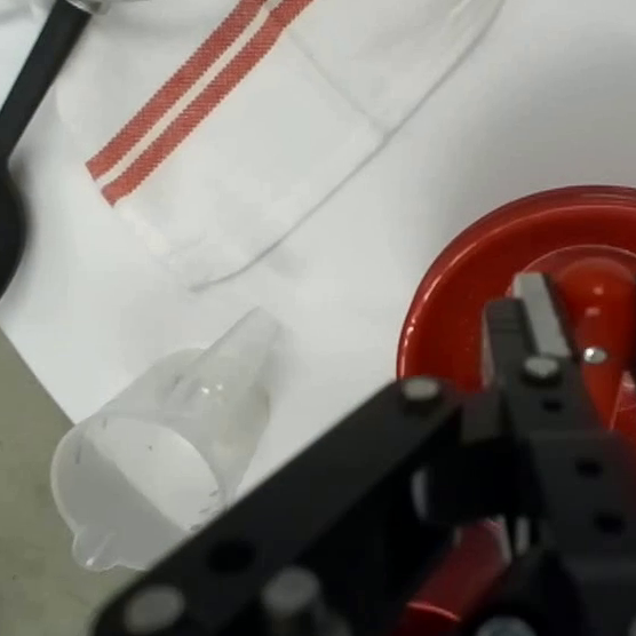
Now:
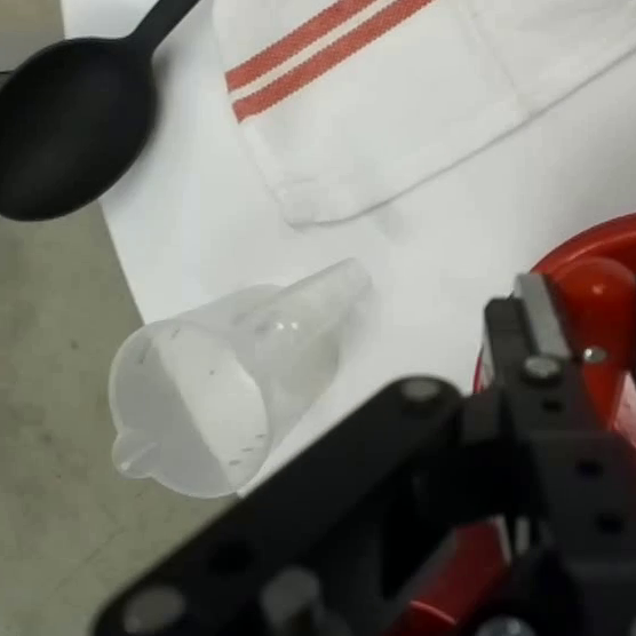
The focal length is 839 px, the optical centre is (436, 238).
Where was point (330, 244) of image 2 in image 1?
[231, 297]
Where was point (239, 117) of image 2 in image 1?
[111, 200]
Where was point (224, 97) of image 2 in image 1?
[91, 186]
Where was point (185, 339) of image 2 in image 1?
[116, 425]
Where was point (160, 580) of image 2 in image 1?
on the gripper
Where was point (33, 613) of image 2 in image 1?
out of view
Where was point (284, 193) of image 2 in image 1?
[174, 261]
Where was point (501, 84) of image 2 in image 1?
[352, 113]
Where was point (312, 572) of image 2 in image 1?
on the gripper
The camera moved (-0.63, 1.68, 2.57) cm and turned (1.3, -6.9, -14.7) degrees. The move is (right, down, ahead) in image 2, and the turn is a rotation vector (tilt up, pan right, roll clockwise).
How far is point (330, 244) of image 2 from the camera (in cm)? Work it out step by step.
In image 1: (231, 297)
Lens distortion: small
Corrected for the turn = (231, 297) rotated by (-1.3, 6.9, 14.7) degrees = (324, 274)
Parallax in y = 274 - 244 = 30 px
Pixels from centre = 274 - 238 = 36 px
Depth = (focal length * move down - pixels from centre * move ahead) / parallax = (839 * 1.68 - 36 * 2.57) / 30 = (1409.52 - 92.52) / 30 = 1317 / 30 = 43.9 cm
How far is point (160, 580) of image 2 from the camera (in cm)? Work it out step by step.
In image 1: it moves with the camera, so can't triangulate
Depth by eye ≈ 8.6 cm
